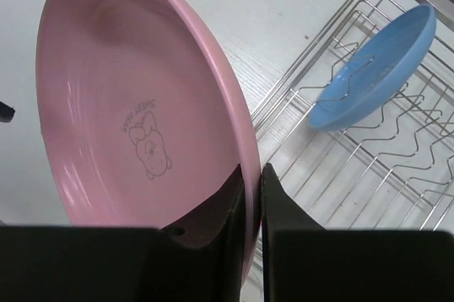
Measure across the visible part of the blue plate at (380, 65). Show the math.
True size ≈ 17.3 cm
Edges: (319, 129), (435, 13)
Size in the image = sqrt((435 - 319)^2 + (129 - 13)^2) = 164 px
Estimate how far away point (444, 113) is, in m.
0.530
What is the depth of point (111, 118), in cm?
22.3
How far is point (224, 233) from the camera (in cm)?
7.3
